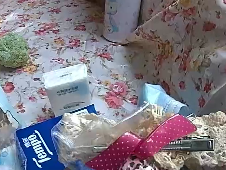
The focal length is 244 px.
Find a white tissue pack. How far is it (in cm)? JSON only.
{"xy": [68, 87], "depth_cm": 27.1}
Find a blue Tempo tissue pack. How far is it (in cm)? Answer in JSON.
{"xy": [39, 149], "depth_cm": 22.5}
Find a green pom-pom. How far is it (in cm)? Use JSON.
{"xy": [12, 54], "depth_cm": 35.9}
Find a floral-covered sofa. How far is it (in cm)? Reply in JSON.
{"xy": [57, 25], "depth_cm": 47.8}
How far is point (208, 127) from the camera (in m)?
0.131
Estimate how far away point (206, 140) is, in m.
0.123
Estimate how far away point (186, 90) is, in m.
0.265
